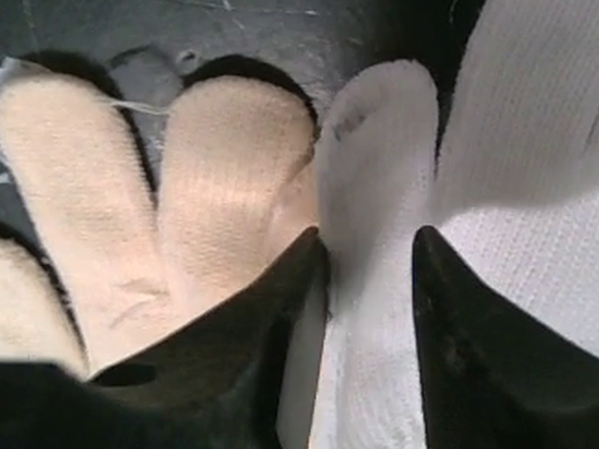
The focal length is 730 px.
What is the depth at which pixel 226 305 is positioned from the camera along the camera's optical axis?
0.337ft

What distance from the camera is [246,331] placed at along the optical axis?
3.62 inches

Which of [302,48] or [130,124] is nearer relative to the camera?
[302,48]

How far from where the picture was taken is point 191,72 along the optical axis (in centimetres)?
15.0

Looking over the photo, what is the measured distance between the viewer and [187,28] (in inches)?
5.66

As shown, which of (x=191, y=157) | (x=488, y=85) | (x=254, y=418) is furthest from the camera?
(x=191, y=157)

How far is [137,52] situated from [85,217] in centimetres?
4.6

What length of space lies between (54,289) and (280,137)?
3.40 inches

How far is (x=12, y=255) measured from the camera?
0.632ft

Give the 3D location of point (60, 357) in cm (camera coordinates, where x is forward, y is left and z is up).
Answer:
(21.5, 6.6, -3.6)

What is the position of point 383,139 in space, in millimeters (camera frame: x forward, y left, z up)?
(137, -16, 16)

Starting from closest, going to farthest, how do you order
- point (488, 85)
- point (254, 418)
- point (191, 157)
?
1. point (254, 418)
2. point (488, 85)
3. point (191, 157)

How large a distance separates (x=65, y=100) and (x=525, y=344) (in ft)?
0.37

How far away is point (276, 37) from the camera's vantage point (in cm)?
14.1

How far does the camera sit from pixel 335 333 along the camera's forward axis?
15.6 cm

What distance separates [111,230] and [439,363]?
0.314 ft

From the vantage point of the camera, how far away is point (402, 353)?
0.17 m

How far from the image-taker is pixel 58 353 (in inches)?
8.44

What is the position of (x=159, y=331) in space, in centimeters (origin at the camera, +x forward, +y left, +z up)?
(19.8, 3.6, -2.7)

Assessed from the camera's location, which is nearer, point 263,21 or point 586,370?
point 586,370

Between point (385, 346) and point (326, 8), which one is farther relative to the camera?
point (385, 346)

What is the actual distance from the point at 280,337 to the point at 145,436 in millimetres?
47

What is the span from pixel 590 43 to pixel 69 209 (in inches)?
4.79
